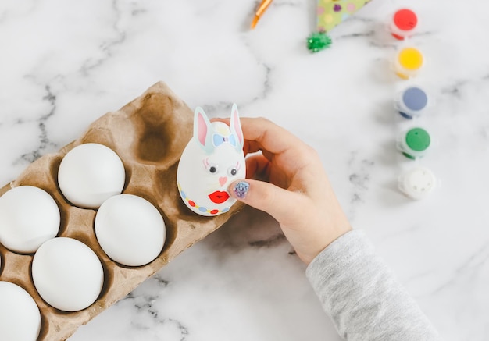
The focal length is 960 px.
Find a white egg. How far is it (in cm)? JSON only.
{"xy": [67, 274], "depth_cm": 58.7}
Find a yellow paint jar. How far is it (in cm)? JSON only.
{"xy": [408, 62], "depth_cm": 71.8}
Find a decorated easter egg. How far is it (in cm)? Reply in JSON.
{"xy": [211, 164], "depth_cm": 57.8}
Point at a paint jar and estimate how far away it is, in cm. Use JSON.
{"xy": [417, 182], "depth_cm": 69.3}
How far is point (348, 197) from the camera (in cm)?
69.9
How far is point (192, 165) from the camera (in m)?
0.589
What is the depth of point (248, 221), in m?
0.690
